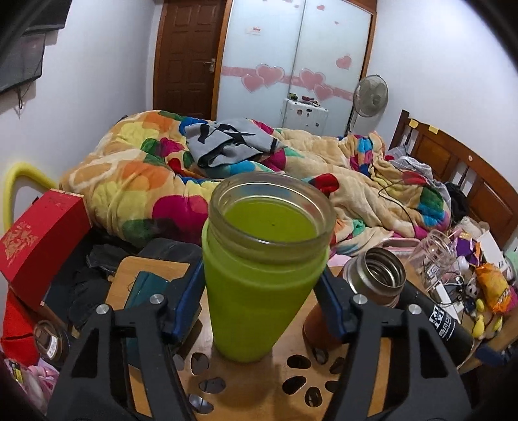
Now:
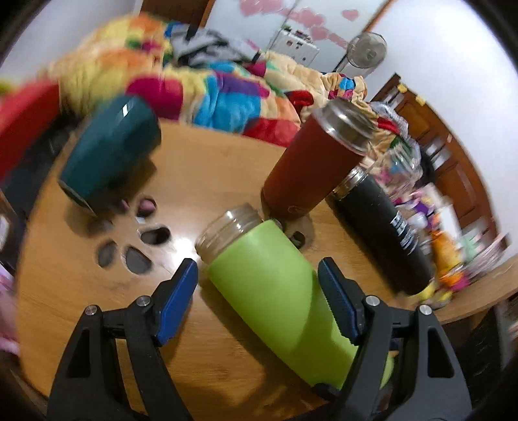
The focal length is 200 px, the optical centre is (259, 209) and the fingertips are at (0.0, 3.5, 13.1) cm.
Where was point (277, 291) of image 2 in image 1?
out of view
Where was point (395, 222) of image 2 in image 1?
[432, 319]
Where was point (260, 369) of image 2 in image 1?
out of view
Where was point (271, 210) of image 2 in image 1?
[312, 345]
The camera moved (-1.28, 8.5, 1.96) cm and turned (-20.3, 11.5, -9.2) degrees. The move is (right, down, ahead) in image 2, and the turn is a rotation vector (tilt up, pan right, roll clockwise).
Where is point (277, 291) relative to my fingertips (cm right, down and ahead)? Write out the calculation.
Match in image 1: out of view, so can't triangulate
Depth by eye ≈ 11.1 cm
Right of the camera ≈ 1.1 cm
Down from the camera ≈ 4.9 cm
From the fingertips = (right, down, depth) − fingertips = (1.1, 4.9, 11.1) − (0.0, 3.5, 13.1) = (1.1, 1.4, -2.0) cm
Would closing now pinch that exact spot? yes
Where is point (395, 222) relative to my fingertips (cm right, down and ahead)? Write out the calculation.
Match in image 1: (432, 319)
Lens distortion: too large to triangulate
Depth by eye ≈ 21.2 cm
Right of the camera ≈ 17.5 cm
Down from the camera ≈ 1.7 cm
From the fingertips = (right, down, depth) − fingertips = (17.5, 1.7, 21.2) − (0.0, 3.5, 13.1) = (17.5, -1.8, 8.1) cm
Would closing now pinch that exact spot? no
